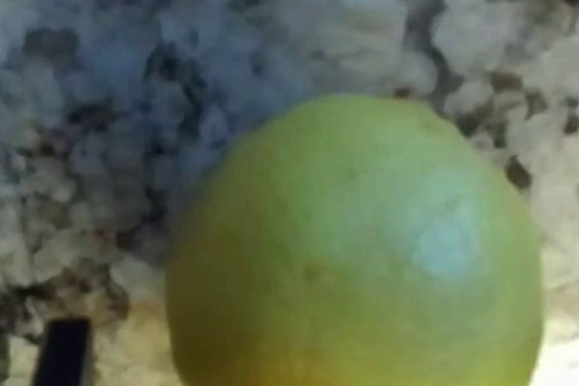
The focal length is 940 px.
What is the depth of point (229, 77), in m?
0.17
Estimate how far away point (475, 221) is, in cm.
13.6
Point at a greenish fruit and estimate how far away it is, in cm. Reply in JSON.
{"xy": [357, 294], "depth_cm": 13.0}
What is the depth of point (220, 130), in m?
0.18
